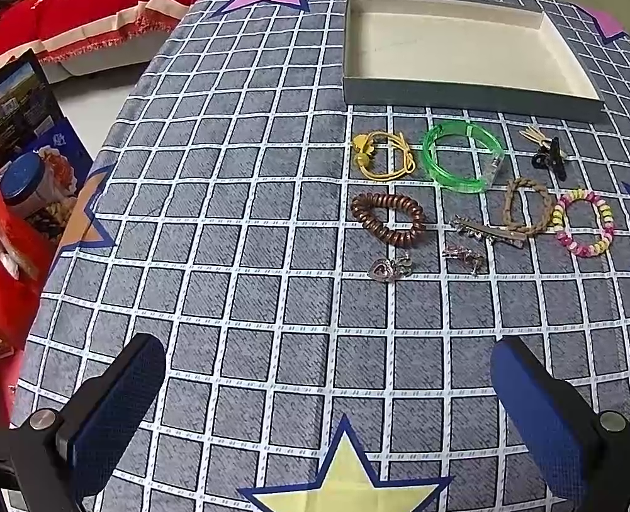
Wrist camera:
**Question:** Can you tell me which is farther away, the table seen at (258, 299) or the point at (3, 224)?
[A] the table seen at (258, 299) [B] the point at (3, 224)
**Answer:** [B]

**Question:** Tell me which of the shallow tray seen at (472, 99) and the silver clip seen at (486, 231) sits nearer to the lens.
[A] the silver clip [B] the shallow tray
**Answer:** [A]

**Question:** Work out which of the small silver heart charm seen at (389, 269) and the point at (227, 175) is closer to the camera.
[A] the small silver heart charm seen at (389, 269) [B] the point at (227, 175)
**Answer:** [A]

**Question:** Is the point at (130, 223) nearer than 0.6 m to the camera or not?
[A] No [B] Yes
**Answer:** [B]

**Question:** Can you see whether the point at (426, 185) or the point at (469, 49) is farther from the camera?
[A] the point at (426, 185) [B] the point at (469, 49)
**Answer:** [B]

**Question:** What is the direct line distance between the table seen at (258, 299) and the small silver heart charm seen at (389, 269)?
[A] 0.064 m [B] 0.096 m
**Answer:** [B]

